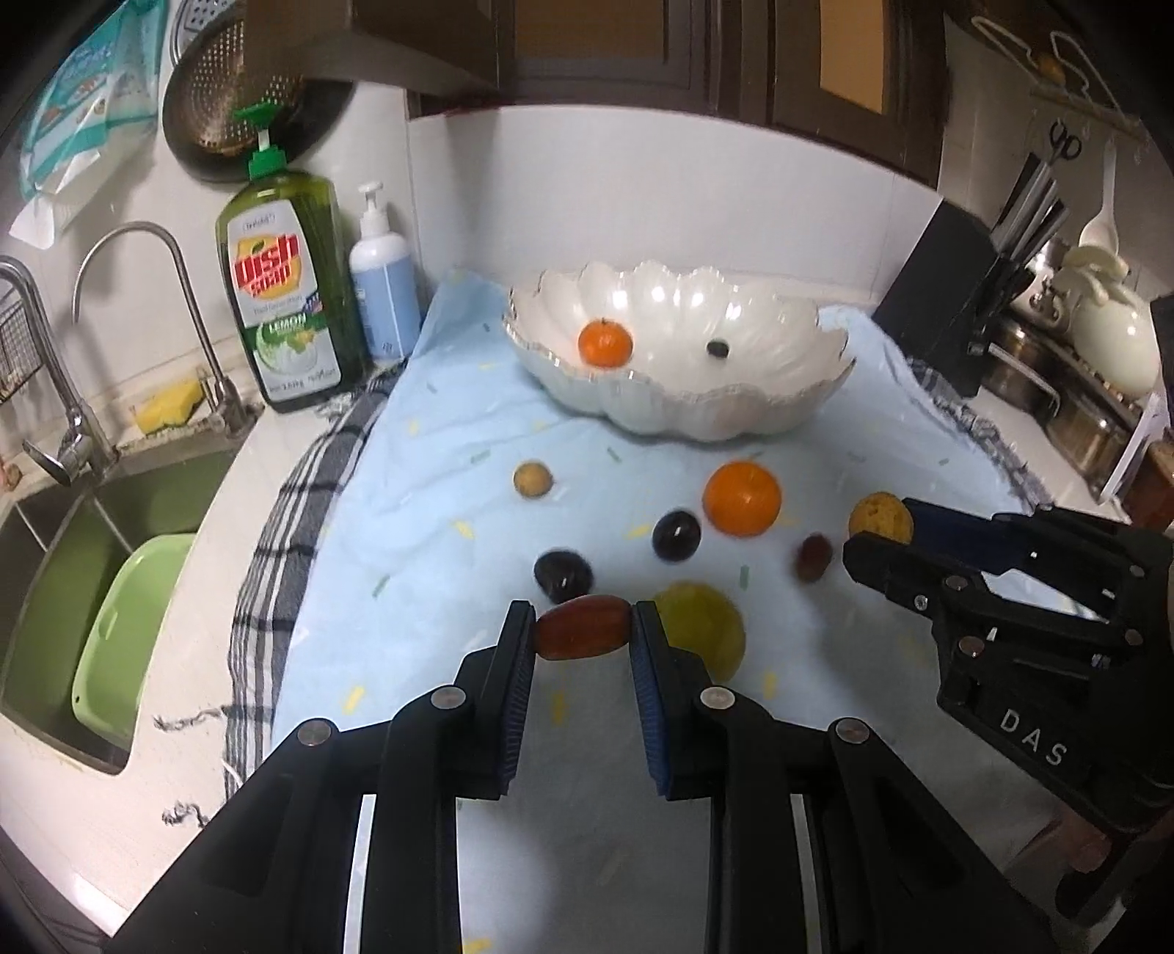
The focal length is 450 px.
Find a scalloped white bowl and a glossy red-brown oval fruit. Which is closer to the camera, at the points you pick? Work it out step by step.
Scalloped white bowl: pixel (784, 365), depth ≈ 36.6 cm
Glossy red-brown oval fruit: pixel (585, 627), depth ≈ 11.4 cm
Comparison: 11.4 < 36.6
Closer to the camera: glossy red-brown oval fruit
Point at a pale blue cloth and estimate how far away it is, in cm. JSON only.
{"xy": [577, 862], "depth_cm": 12.8}
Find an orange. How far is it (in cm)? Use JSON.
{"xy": [743, 494], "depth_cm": 23.5}
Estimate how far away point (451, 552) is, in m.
0.238
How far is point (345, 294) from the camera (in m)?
0.332
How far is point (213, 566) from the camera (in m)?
0.227
